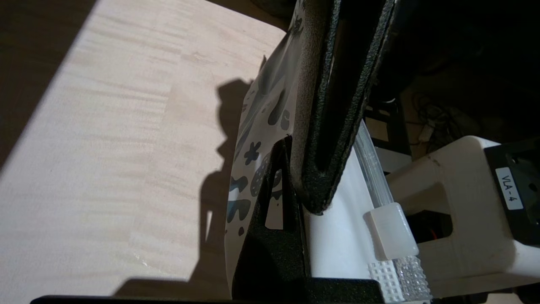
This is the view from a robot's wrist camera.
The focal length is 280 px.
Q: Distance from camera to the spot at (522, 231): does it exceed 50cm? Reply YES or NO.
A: NO
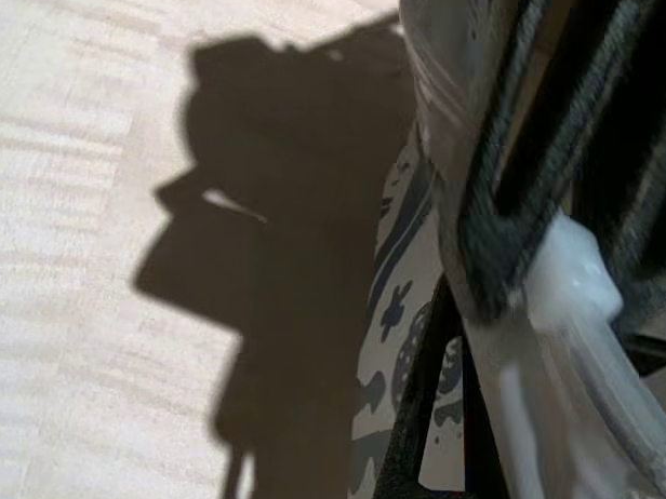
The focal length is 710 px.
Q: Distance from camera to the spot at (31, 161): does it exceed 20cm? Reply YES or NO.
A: YES
